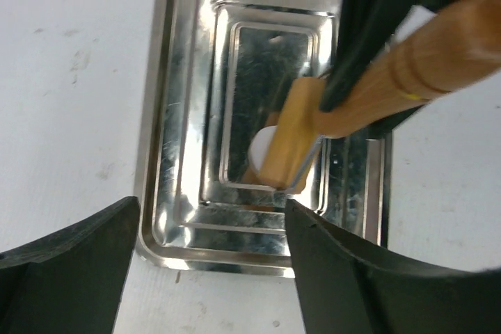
Input: Based on this wrist cam shot, is the rolling pin @ (463, 45) left of where the TCP is now? (yes/no)
Output: no
Input: how far is the metal tray @ (234, 49) away from the gripper tips
A rough figure will do.
Output: 23 cm
Input: Tell me how much farther the gripper must advance to line up with the rolling pin @ (463, 45). A rough figure will do.
Output: 1 cm
